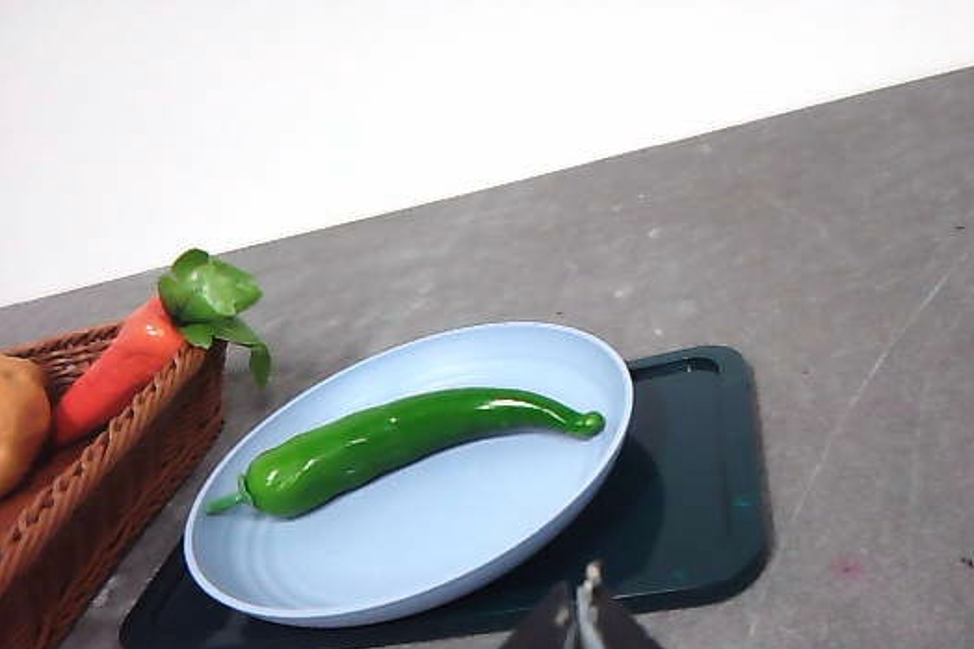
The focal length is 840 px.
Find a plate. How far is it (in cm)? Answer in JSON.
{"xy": [437, 529], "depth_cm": 35.0}
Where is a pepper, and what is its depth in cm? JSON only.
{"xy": [329, 460], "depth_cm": 37.3}
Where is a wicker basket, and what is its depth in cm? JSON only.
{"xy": [52, 540], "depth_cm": 34.5}
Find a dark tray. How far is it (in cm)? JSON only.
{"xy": [677, 521], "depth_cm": 31.8}
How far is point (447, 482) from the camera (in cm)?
37.5
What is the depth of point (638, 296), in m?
0.488
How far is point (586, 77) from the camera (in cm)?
67.8
